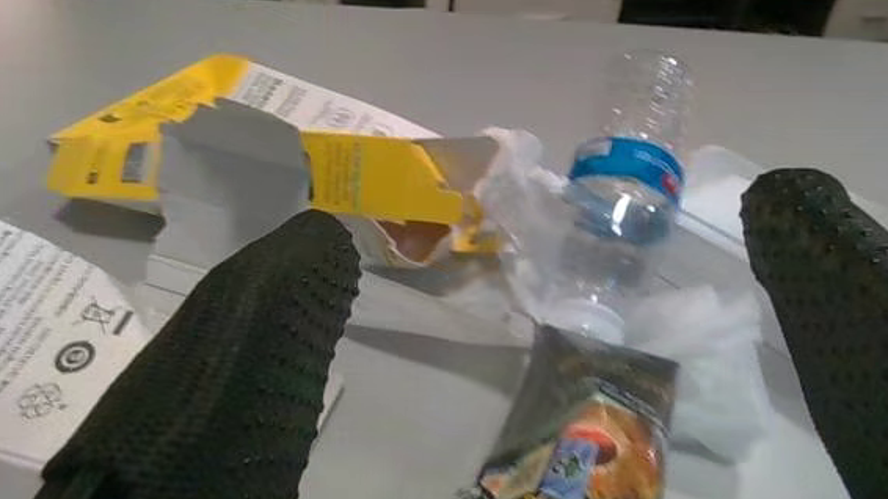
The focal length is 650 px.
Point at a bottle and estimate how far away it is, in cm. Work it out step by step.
Position in the image: (626, 178)
Opposite edges: (570, 177), (675, 208)
Size in the image = sqrt((675 - 570)^2 + (208 - 177)^2) = 109 px
True size ≈ 4.8 cm
Distance = focal length * true size / size in the image = 650 * 4.8 / 109 = 28.6 cm
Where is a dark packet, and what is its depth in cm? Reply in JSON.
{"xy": [570, 485], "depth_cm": 17.0}
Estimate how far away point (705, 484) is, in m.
0.212
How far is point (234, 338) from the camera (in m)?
0.065
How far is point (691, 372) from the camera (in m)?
0.238
